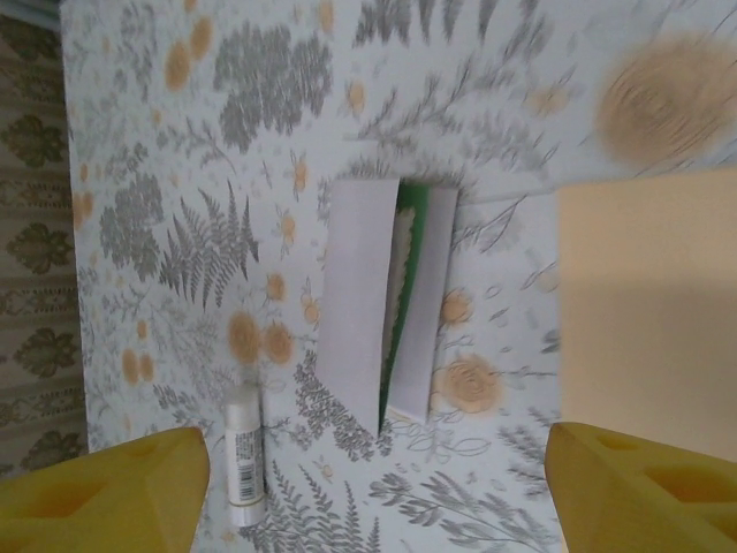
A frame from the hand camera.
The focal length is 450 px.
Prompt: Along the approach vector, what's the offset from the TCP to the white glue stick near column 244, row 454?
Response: 16.4 cm

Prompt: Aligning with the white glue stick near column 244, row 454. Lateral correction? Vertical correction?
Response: left by 9.0 cm, then down by 17.6 cm

